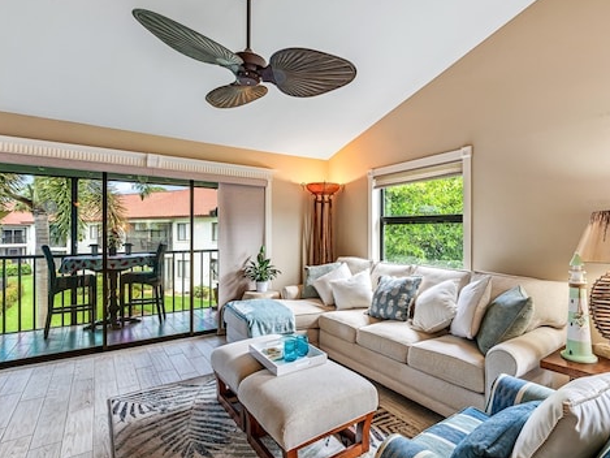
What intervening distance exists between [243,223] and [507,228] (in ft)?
9.94

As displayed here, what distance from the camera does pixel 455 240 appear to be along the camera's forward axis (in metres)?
3.31

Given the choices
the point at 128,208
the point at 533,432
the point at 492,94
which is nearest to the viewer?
the point at 533,432

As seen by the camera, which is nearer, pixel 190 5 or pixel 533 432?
pixel 533 432

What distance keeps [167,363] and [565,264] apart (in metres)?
3.60

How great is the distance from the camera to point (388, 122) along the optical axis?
13.0 feet

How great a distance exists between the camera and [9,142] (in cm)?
331

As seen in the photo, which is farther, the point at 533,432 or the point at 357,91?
the point at 357,91

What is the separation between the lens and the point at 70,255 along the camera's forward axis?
12.9 ft

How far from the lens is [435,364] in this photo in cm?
217

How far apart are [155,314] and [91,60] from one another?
3080 mm

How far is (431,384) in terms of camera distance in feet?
7.24

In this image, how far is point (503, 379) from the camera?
1.45 meters

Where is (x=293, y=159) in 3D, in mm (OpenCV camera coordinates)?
(-129, -976, 4797)

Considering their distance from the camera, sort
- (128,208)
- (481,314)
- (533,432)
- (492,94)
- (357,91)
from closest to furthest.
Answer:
(533,432), (481,314), (492,94), (357,91), (128,208)

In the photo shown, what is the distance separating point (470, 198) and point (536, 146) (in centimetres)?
70

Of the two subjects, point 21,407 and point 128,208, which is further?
point 128,208

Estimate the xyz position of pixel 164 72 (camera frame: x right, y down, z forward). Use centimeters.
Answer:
(-118, -135, 307)

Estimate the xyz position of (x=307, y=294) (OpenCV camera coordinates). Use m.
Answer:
(0.06, 0.78, 4.02)

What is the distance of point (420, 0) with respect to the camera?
2.41 metres

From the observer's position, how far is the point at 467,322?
7.63ft

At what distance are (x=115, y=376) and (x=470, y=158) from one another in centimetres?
375

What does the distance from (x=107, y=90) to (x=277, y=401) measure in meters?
3.06
